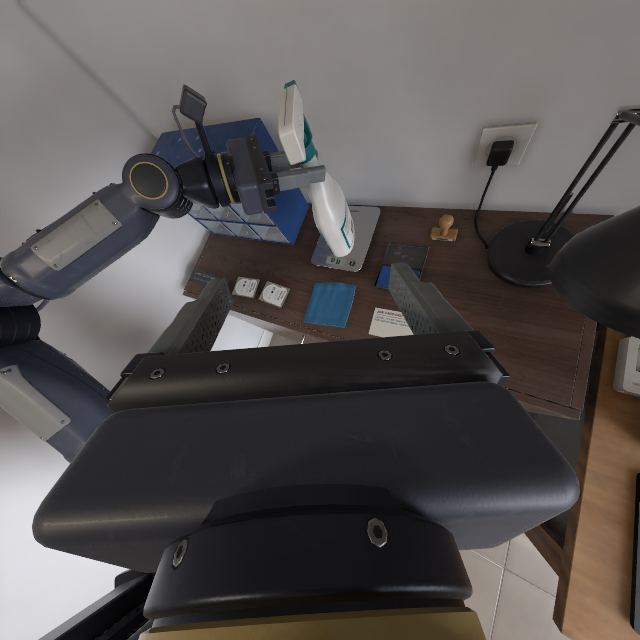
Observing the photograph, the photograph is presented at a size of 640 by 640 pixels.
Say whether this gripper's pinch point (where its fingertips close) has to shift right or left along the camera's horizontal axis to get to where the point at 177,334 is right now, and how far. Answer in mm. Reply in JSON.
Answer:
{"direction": "left", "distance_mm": 59}

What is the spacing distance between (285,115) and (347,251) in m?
0.26

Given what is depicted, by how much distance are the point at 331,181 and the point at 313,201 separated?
4.7cm

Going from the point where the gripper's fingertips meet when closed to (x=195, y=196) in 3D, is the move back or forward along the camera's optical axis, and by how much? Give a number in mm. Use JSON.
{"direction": "forward", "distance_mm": 155}

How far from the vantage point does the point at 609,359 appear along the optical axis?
0.47m

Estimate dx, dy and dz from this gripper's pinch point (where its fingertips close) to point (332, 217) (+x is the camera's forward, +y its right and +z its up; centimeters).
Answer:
(24.8, 2.9, 15.5)

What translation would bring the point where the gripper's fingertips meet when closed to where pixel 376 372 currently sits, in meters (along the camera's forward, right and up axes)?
(-0.095, 0.024, -0.041)

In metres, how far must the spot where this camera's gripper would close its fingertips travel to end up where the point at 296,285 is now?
0.60

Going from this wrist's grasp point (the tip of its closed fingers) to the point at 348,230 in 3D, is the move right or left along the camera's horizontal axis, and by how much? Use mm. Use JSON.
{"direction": "right", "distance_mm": 64}

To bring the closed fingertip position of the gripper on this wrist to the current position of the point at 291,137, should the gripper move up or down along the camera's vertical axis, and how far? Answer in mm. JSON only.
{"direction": "up", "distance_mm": 202}

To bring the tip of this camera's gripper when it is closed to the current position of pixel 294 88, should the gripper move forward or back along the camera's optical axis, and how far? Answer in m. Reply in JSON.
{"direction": "forward", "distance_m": 0.135}

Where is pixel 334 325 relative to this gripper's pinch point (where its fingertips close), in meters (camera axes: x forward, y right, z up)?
(0.500, 0.048, -0.041)

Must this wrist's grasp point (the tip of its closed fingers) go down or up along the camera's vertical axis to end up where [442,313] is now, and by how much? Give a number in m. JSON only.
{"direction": "down", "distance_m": 0.023}

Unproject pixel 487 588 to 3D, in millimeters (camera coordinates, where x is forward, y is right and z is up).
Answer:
(954, 686, -1099)

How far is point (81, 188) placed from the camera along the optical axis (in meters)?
0.67

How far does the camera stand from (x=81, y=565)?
92.4cm

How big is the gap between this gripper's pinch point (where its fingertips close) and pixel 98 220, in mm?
317

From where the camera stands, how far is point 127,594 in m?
0.41

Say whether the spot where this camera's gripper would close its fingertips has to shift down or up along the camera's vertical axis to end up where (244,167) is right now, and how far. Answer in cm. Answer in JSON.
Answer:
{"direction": "up", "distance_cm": 18.3}
